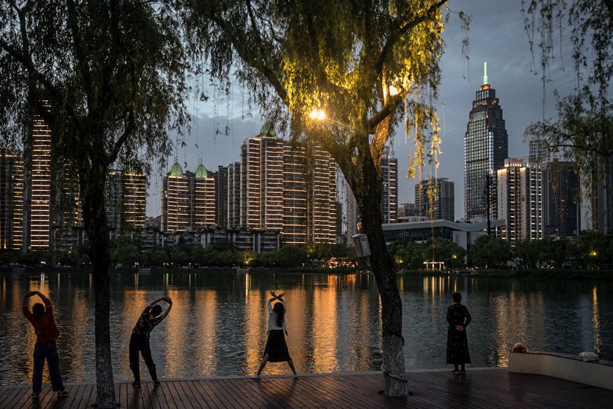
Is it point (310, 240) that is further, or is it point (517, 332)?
point (517, 332)

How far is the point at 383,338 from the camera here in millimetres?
12461

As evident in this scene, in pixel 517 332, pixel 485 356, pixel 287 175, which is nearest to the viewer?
pixel 287 175

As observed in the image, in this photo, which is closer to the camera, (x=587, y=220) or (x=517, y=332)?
(x=587, y=220)

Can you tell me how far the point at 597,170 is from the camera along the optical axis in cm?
1612

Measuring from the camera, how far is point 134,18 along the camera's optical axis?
1102 cm

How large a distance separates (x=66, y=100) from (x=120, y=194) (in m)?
2.16

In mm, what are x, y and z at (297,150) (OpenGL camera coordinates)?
(-199, 1167, -12891)

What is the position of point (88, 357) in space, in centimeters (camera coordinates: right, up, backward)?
(-849, -596, -2348)

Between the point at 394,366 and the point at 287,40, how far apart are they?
22.7ft

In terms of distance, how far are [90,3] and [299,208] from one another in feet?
20.1

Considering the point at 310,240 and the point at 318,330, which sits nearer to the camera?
the point at 310,240

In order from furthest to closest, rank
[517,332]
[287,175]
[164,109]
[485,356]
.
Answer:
[517,332], [485,356], [287,175], [164,109]

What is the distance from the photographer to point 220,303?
5128 centimetres

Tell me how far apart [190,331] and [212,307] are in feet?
50.1

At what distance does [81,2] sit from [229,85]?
3.17 metres

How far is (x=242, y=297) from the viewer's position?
191 ft

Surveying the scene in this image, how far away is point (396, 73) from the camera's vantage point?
1209cm

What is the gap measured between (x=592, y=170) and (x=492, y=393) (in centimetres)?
719

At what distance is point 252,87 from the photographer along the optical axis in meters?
12.9

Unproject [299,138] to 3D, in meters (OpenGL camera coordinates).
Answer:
(-0.14, 1.39, -12.61)

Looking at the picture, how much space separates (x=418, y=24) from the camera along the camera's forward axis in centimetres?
1244

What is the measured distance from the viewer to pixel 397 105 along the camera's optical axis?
43.1 ft
